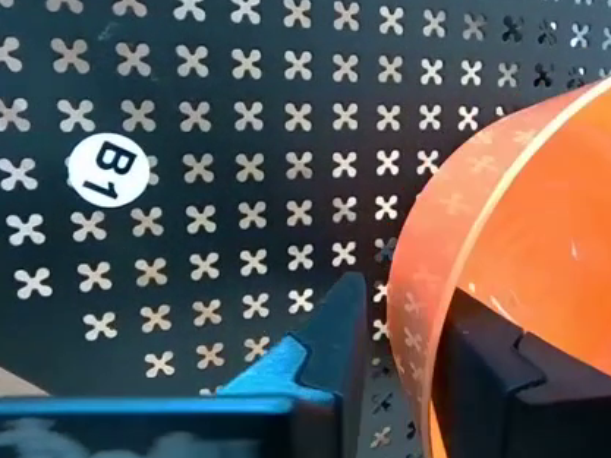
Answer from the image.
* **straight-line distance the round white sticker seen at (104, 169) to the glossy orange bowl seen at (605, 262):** 5.4 inches
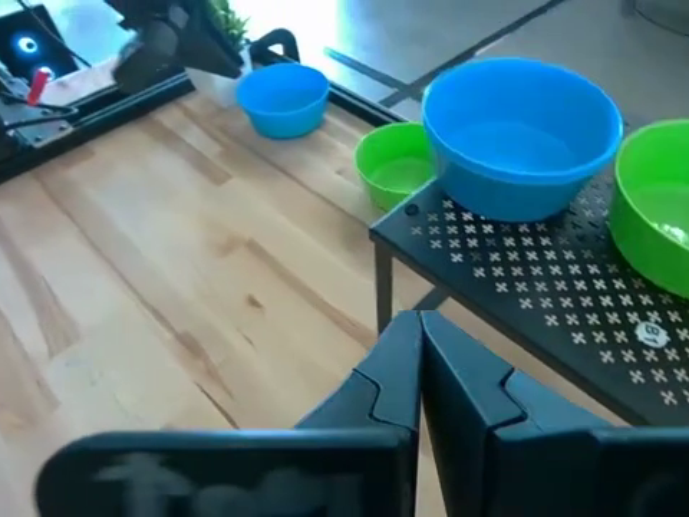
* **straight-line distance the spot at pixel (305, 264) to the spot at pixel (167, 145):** 11.1 inches
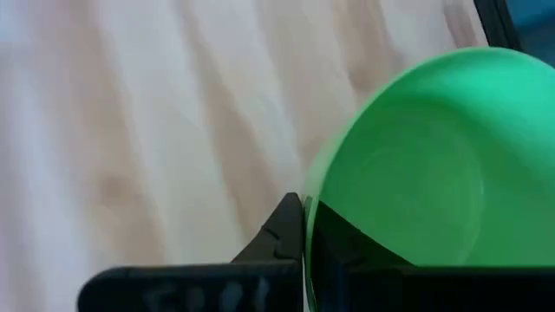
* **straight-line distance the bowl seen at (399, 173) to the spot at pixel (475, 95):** 1.8 inches
